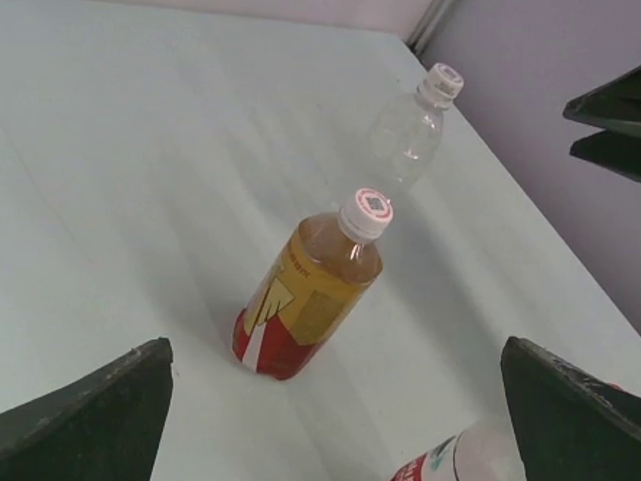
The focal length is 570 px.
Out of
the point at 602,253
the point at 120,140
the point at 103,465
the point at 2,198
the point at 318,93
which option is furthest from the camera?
the point at 602,253

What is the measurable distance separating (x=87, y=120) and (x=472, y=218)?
0.476 m

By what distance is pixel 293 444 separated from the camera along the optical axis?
1.430ft

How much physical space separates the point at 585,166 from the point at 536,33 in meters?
0.224

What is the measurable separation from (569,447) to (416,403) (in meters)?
0.432

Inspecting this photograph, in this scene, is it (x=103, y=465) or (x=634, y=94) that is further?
(x=634, y=94)

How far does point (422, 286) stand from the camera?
621 millimetres

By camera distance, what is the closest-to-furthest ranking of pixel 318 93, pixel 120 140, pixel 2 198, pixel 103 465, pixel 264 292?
1. pixel 103 465
2. pixel 264 292
3. pixel 2 198
4. pixel 120 140
5. pixel 318 93

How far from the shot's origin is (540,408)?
0.115m

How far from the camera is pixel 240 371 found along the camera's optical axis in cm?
45.6

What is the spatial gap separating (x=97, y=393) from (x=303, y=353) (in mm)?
337

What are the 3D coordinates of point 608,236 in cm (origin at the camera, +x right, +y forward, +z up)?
(44.6, 85.4, 0.7)

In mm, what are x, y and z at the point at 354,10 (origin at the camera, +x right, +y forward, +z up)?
(55, 926, 366)

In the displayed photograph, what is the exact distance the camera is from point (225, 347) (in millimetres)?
465

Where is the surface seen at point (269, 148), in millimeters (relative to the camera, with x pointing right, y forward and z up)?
(-58, 652, 104)

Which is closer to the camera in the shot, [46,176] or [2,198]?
[2,198]

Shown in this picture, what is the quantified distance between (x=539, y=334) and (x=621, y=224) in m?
0.296

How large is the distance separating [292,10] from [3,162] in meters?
0.515

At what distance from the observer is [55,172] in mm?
501

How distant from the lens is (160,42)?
68.7 cm

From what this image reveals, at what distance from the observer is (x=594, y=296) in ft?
2.523

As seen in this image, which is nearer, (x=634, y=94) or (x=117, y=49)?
(x=634, y=94)

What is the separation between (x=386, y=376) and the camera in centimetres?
51.9
